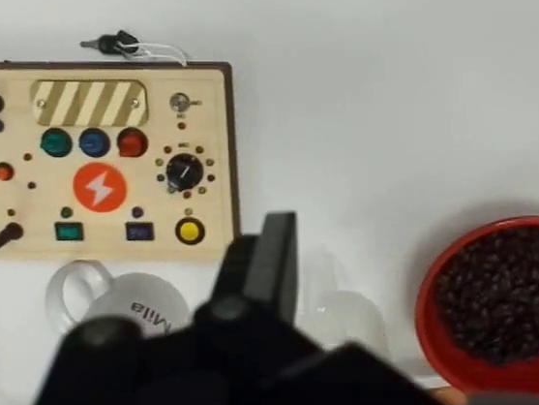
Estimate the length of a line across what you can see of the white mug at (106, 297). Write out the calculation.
Physical size ≈ 10.6 cm
Edge pixels: (44, 295), (185, 301)
Size in the image = √((185 - 44)² + (301 - 295)²) = 141 px
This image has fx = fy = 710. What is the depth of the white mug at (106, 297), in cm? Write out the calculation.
Distance = focal length × physical size / size in the image = 710 × 10.6 / 141 = 53.4 cm
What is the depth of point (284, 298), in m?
0.127
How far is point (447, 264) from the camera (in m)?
0.542
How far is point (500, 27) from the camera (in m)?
0.515
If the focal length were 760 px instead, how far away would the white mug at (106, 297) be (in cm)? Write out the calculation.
Distance = focal length × physical size / size in the image = 760 × 10.6 / 141 = 57.1 cm
